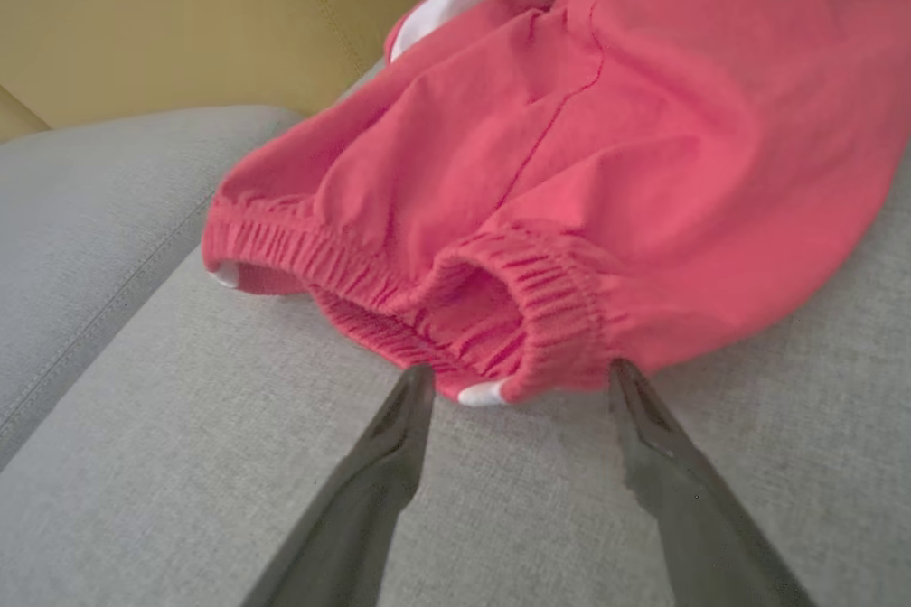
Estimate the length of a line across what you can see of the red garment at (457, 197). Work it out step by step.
Actual span ≈ 21.0 cm
Edges: (215, 197), (884, 197)
Span in pixels = 884 - 215 = 669 px
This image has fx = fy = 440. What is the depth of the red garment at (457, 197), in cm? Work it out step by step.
Depth = focal length × actual span / span in pixels = 440 × 21.0 / 669 = 13.8 cm
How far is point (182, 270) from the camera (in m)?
0.265
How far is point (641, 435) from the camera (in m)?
0.081
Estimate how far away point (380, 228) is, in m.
0.143
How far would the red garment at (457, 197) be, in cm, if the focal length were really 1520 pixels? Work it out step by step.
Depth = focal length × actual span / span in pixels = 1520 × 21.0 / 669 = 47.7 cm
